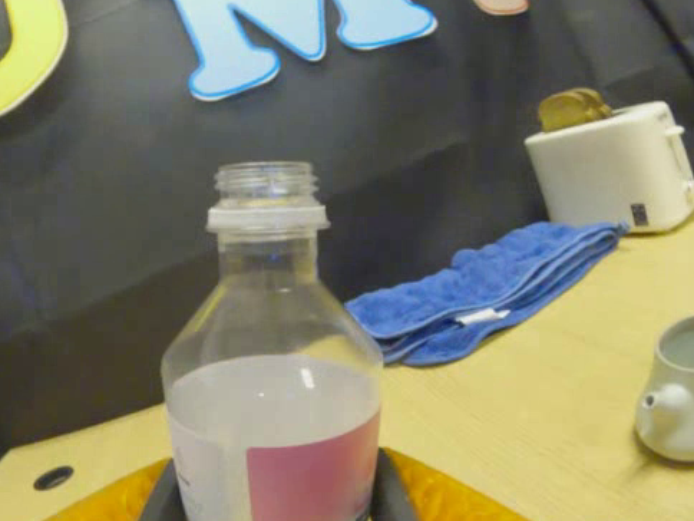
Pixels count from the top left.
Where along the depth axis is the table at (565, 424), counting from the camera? Depth: 28.3cm.
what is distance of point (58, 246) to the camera I'd estimate 52.5cm.
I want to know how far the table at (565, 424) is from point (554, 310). I'd say 21.6cm.
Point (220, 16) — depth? 56.1cm from the camera.
